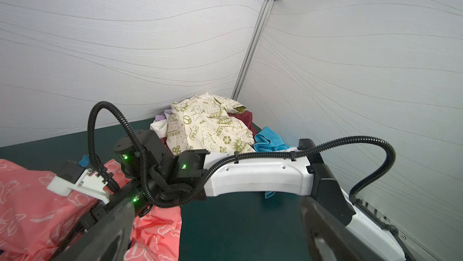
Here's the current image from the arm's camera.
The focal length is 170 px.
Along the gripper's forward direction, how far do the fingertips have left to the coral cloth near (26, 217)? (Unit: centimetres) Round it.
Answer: Something like 11 centimetres.
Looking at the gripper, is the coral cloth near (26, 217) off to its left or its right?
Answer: Hmm, left.
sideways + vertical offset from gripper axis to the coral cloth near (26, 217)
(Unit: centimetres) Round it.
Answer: The gripper should go 29 centimetres to the left and 16 centimetres down.
